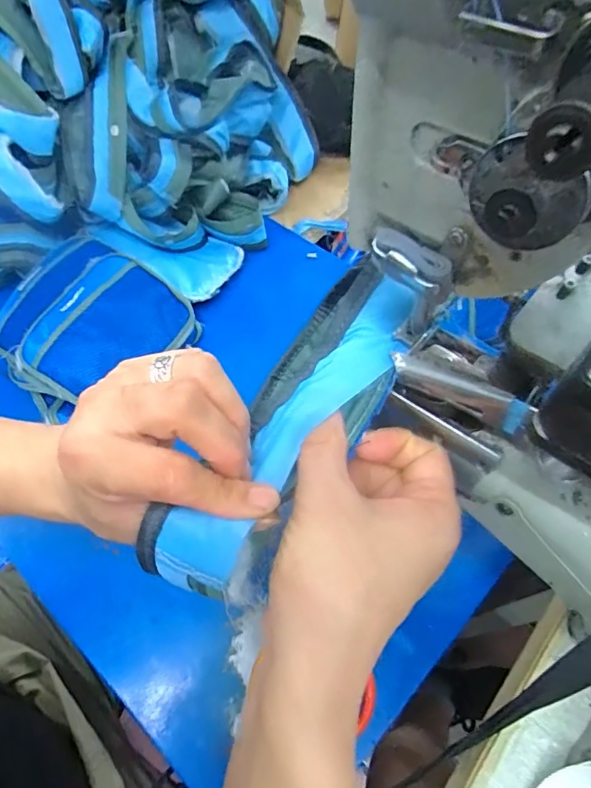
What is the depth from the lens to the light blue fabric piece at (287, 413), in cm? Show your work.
Edge pixels: (410, 288), (166, 581)
Real span parallel to the image plane ≈ 19.2 cm
Span in the image = √((410 - 166)² + (581 - 288)²) = 381 px
Focal length ≈ 470 px
Depth = focal length · real span / span in the image = 470 · 19.2 / 381 = 23.7 cm
